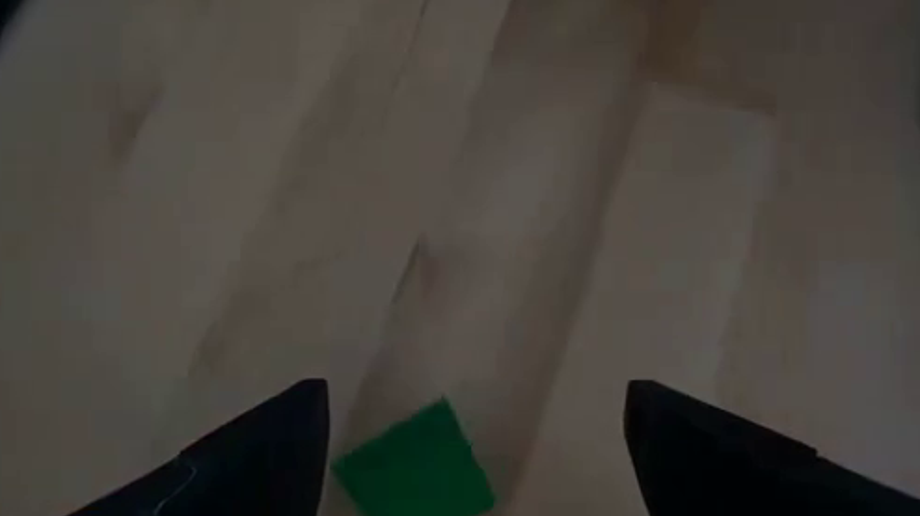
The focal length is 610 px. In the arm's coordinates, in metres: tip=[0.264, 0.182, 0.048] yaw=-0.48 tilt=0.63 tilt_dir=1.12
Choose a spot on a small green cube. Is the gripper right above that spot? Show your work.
Small green cube: at (414, 477)
Going straight down, the gripper lands at: (469, 426)
Error right in the picture ≈ -0.015 m
Error up in the picture ≈ -0.013 m
Picture right, in the arm's axes = (cos(yaw), sin(yaw)) = (cos(-0.48), sin(-0.48)) = (0.887, -0.462)
Picture up, in the arm's axes = (-sin(yaw), cos(yaw)) = (0.462, 0.887)
Move = error right · picture right + error up · picture up = -0.015 · (0.887, -0.462) + (-0.013) · (0.462, 0.887) = (-0.019, -0.005) m
Goal = tip + move = (0.264, 0.182) + (-0.019, -0.005) = (0.245, 0.177) m
Length of the move = √((-0.019)² + (-0.005)²) = 0.01965 m
Lined up (within 0.02 m)? 0.01965 < 0.02, so yes
